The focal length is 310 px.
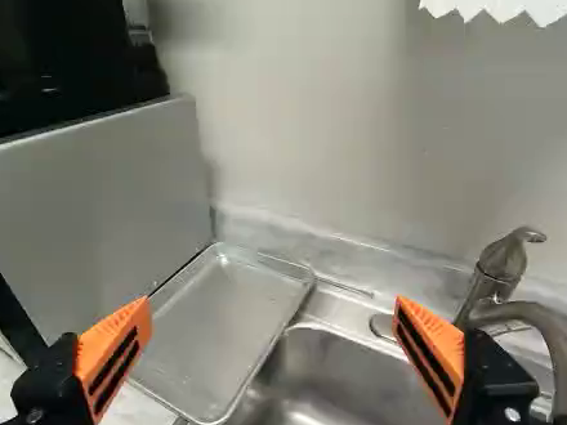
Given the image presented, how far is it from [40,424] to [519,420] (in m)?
0.158

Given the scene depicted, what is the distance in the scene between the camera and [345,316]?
1.641 feet

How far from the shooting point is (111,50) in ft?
1.259

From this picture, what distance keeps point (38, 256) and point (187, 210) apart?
0.815ft

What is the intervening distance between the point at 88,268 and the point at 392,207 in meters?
0.457

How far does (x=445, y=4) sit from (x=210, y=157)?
474 mm

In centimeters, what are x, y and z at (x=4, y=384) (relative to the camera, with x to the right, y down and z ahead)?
(-38.5, 23.7, 38.0)

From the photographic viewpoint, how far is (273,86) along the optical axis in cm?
50.2

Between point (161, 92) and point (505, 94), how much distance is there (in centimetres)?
46.2

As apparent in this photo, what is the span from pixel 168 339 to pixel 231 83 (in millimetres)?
431

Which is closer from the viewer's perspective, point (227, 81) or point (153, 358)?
point (153, 358)

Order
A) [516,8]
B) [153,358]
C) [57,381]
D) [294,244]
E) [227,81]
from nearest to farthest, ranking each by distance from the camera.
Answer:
[57,381] < [516,8] < [153,358] < [227,81] < [294,244]

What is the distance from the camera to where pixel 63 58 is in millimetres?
335

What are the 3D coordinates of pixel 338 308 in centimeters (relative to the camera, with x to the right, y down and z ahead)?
(9.3, 16.5, 51.4)

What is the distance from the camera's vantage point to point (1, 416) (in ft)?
1.134

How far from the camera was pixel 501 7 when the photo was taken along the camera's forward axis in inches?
8.44

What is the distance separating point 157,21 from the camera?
53.3 centimetres

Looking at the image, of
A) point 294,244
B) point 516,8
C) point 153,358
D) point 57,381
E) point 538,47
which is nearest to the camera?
point 57,381

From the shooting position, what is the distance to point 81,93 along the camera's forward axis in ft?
1.176

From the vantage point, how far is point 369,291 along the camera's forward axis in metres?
0.547

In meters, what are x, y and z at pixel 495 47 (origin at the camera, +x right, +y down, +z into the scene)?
(0.244, -0.190, 0.373)

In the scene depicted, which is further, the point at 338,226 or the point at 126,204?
the point at 338,226
